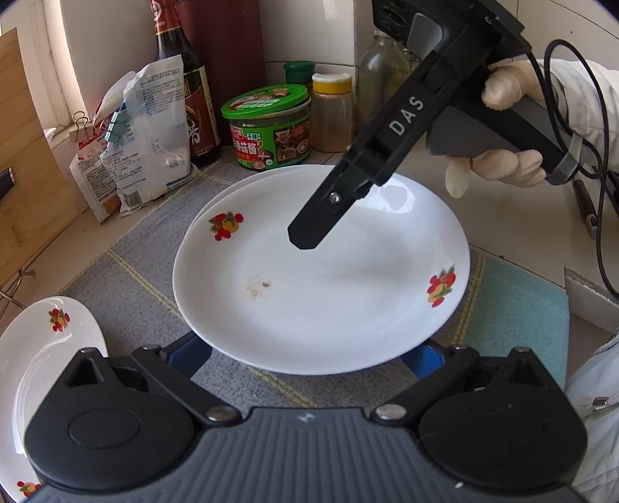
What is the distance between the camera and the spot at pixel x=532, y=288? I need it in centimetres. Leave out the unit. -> 19.1
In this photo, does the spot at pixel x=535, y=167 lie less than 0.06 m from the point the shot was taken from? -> No.
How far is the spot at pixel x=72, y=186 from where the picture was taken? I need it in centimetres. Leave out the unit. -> 27.5
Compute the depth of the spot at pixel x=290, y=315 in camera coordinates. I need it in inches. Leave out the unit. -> 6.3
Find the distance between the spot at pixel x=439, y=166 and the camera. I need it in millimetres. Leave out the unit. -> 321
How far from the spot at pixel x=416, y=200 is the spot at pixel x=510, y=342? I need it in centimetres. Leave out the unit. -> 12.4
